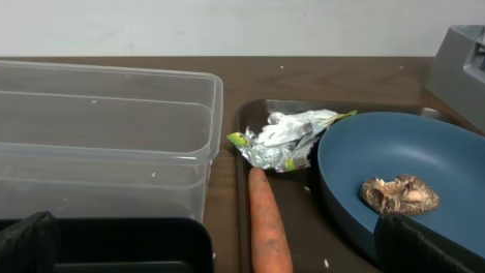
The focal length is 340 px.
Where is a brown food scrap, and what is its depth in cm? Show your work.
Pixel: (402, 195)
Edge pixels: (360, 194), (436, 194)
Apparent size = 436 - 360 = 76 px
True size ~ 6.5 cm
Distance = focal length * true size / apparent size = 340 * 6.5 / 76 = 29.1 cm
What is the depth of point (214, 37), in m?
0.601
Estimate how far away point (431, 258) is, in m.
0.074
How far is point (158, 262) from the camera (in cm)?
26.1
